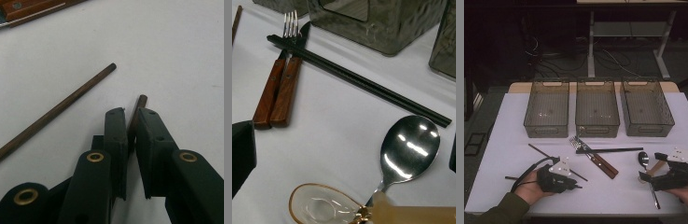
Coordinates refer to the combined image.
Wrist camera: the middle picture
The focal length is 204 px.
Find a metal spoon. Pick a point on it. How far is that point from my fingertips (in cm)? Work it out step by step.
Where the fingertips would meet: pixel (347, 123), depth ≈ 11.2 cm
Metal spoon: pixel (408, 149), depth ≈ 14.0 cm
Ahead = object depth - fingertip depth = 14.0 - 11.2 = 2.8 cm
Right of the fingertips ≈ 4.5 cm
Down from the fingertips ≈ 2.0 cm
Distance = sqrt(ahead^2 + right^2 + down^2) = sqrt(2.8^2 + 4.5^2 + 2.0^2) = 5.7 cm
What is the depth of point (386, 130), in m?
0.166
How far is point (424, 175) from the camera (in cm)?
13.8
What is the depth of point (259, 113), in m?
0.181
